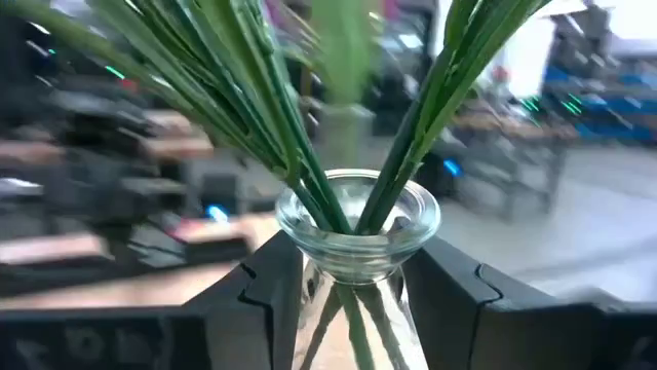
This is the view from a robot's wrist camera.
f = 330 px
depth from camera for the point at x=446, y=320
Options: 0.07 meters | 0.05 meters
0.07 meters
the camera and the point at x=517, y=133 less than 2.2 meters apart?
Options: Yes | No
No
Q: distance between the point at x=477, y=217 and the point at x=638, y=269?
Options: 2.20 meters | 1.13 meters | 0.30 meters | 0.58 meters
1.13 meters
